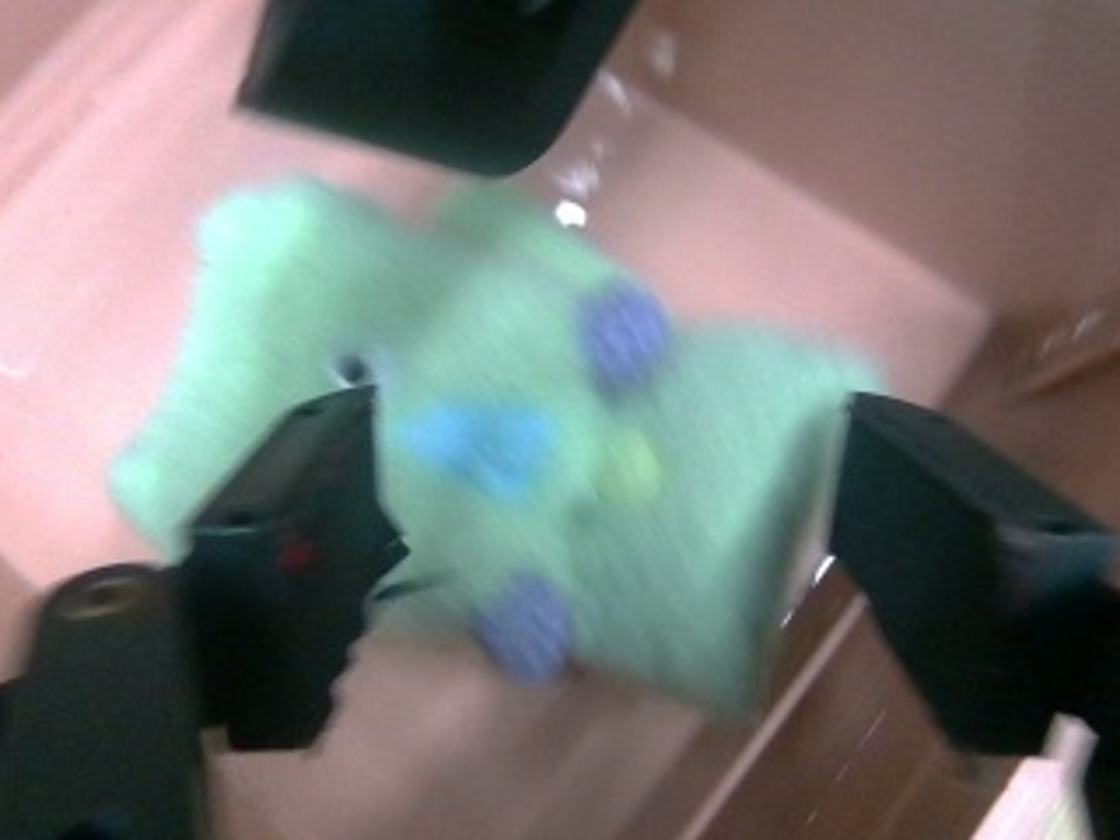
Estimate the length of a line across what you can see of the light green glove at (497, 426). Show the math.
Actual size ≈ 6.8 cm
Edges: (430, 624), (564, 233)
Size in pixels = sqrt((564 - 430)^2 + (624 - 233)^2) = 413 px
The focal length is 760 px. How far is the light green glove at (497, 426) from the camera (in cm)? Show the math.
Depth = focal length * actual size / size in pixels = 760 * 6.8 / 413 = 12.5 cm
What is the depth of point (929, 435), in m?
0.09
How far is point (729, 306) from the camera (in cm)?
16.4
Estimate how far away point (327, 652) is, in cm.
7.7
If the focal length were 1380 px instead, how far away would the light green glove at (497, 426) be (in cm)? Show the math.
Depth = focal length * actual size / size in pixels = 1380 * 6.8 / 413 = 22.7 cm
